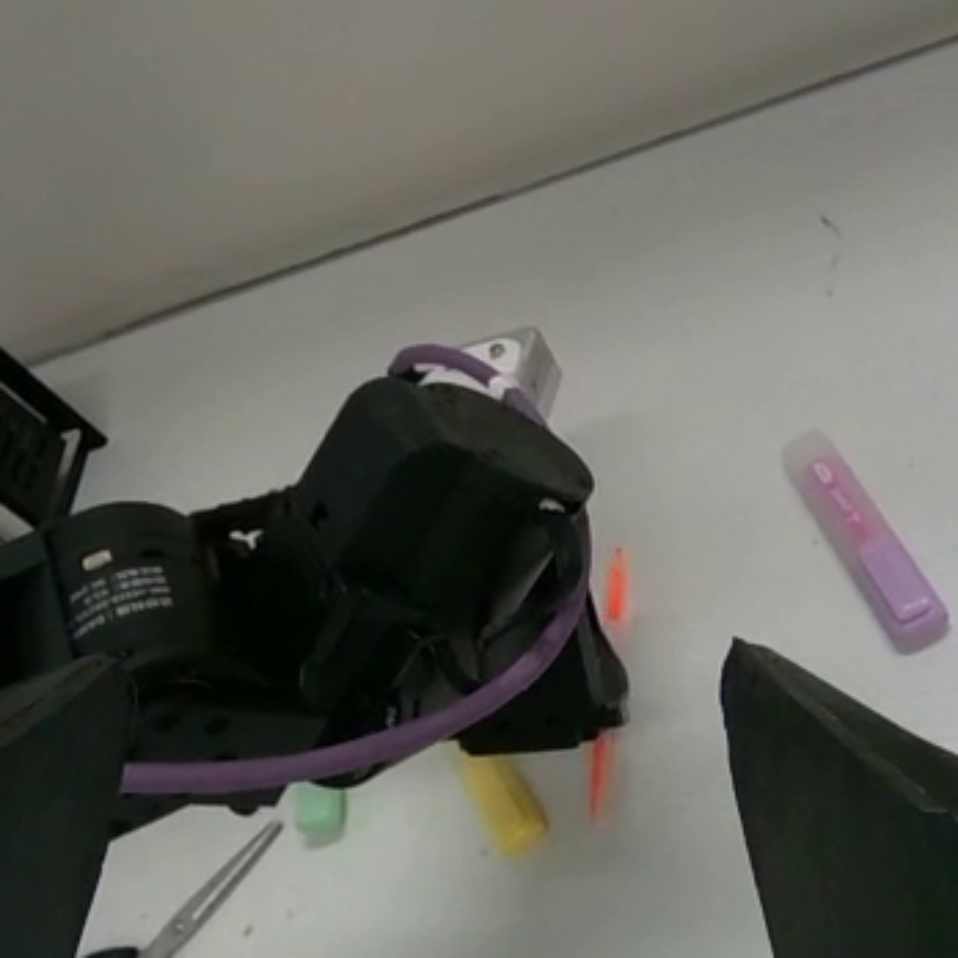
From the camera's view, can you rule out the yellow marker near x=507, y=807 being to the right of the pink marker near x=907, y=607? yes
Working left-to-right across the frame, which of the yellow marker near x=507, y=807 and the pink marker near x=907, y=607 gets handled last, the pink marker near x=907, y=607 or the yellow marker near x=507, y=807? the pink marker
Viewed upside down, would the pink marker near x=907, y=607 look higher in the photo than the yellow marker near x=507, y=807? no
